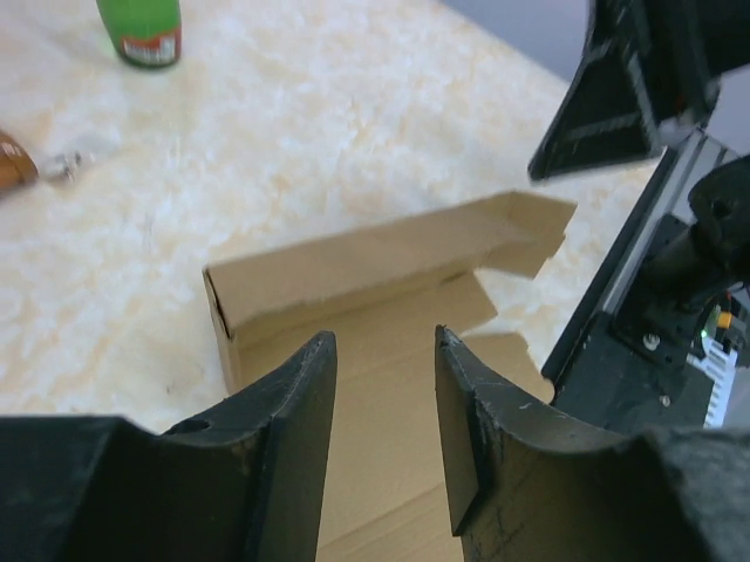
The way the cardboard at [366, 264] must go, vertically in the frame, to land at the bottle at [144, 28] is up.
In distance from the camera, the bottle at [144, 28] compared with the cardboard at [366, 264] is farther.
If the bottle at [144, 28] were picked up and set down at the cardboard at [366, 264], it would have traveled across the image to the right.
